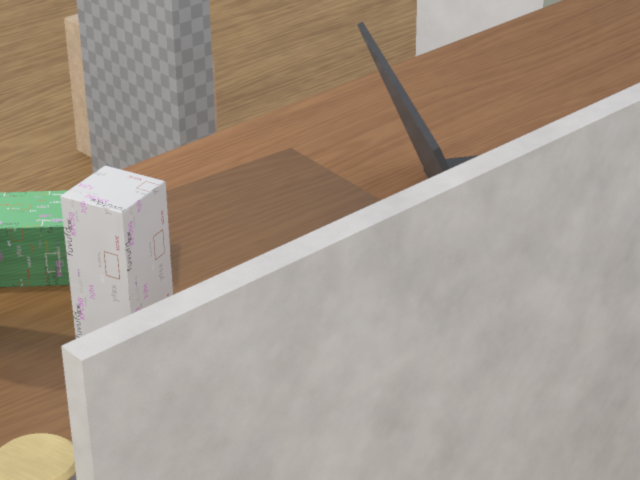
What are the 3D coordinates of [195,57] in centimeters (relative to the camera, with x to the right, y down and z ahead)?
(-23.7, -34.8, 280.6)

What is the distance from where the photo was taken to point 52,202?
1641 millimetres

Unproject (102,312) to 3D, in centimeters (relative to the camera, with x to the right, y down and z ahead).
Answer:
(-20.7, 6.9, 140.2)

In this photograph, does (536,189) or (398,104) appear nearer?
(536,189)

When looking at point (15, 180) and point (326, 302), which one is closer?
point (326, 302)

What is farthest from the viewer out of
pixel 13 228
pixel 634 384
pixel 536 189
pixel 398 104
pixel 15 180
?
pixel 15 180

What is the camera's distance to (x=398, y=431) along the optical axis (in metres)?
1.044

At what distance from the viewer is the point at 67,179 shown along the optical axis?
3421 mm

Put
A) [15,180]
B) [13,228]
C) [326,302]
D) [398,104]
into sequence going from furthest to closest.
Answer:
[15,180]
[398,104]
[13,228]
[326,302]

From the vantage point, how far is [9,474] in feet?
3.858

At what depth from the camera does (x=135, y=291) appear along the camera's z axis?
54.38 inches

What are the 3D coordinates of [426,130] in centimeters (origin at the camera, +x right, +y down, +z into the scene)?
(10.9, -11.2, 149.9)

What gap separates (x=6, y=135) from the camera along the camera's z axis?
3627 mm

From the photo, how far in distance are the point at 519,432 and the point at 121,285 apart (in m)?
0.418

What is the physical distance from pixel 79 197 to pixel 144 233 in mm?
69

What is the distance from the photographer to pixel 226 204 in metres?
1.793

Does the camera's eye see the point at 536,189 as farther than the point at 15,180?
No

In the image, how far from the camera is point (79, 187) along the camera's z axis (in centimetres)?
137.2

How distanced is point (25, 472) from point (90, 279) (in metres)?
0.259

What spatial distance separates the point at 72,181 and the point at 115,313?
2.064 meters

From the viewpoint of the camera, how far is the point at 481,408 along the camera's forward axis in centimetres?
110.8

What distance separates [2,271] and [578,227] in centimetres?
74.8

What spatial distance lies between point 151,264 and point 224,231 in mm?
344
